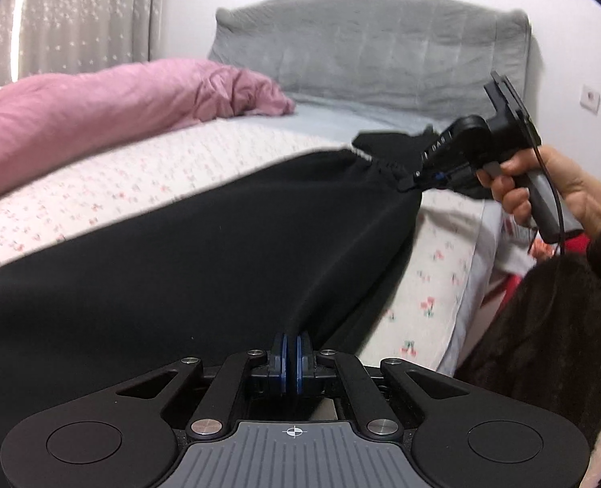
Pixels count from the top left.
what is distance of the grey headboard located at (376, 52) to the camera
I need it in inches. Answer in JSON.
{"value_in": 39.0}

Give the pixel coordinates of the floral bed sheet. Answer in JSON.
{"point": [143, 177]}

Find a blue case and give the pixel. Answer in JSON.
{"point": null}

Between point (171, 80) and point (311, 375), what's closest to the camera? Answer in JSON.
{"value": "point (311, 375)"}

camera to point (271, 20) distance pls
I need it in inches. Answer in JSON.
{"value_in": 48.6}

What is the distance between the camera and the pink duvet located at (94, 109) (inches)? Answer in JSON.
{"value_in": 19.5}

